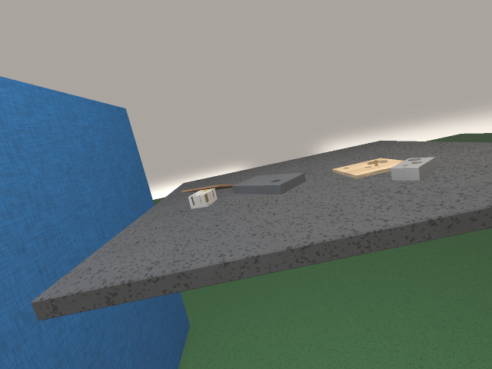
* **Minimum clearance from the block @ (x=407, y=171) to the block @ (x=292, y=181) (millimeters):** 199 mm
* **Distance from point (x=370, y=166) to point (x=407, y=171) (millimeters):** 151 mm
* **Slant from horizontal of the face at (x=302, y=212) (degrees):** 0 deg
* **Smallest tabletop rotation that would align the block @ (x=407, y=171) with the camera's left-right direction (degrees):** 37 deg
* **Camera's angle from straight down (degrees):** 79 deg
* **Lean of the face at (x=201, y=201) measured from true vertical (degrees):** 0 deg
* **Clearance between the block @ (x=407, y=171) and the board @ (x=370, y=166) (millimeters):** 25 mm
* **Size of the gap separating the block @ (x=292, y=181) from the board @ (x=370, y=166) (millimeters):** 88 mm
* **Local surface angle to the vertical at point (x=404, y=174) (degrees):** 0 deg
